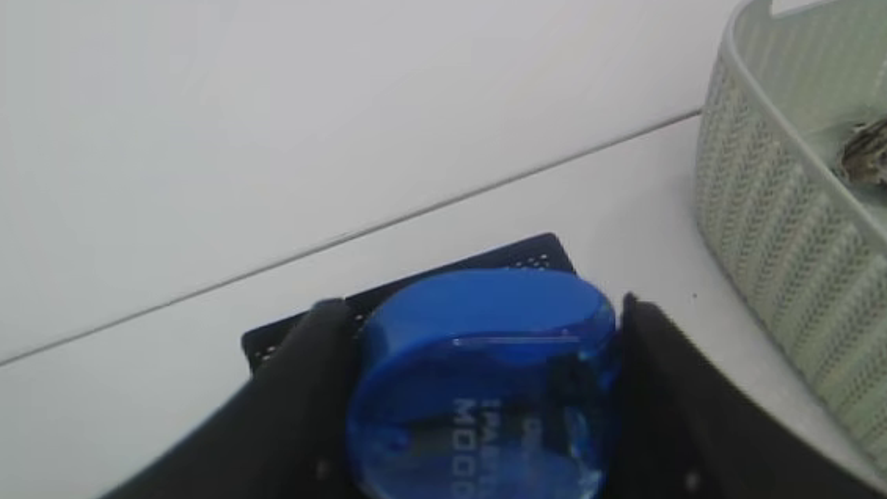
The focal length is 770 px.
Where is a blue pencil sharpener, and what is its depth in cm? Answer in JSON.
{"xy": [484, 396], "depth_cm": 10.1}
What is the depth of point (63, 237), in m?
0.292
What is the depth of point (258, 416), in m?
0.085
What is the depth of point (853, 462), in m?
0.256
